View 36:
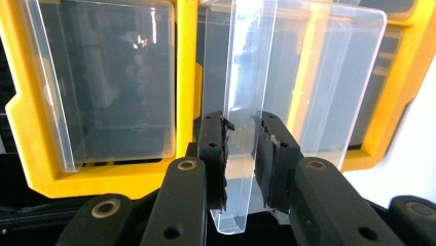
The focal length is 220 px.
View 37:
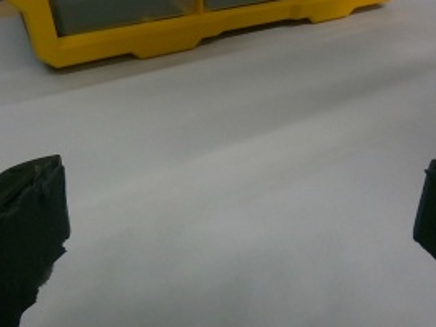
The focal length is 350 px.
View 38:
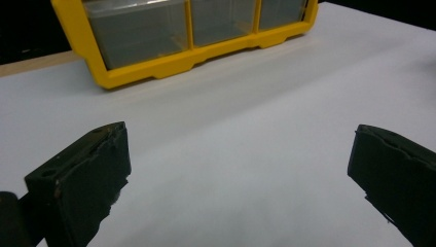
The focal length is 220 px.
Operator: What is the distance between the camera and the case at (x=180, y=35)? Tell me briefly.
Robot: About 0.305 metres.
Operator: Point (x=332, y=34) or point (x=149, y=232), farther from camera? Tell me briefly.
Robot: Point (x=332, y=34) lies farther out.
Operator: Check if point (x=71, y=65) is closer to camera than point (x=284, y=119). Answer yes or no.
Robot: No
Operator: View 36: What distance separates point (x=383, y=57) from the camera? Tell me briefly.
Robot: It's about 0.191 metres away.
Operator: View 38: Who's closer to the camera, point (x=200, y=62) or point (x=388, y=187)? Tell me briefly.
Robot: Point (x=388, y=187) is closer.
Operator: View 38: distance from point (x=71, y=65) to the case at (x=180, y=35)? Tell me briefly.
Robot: About 0.180 metres, straight-line.
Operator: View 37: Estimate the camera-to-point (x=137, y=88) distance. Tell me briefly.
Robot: It's about 0.263 metres away.
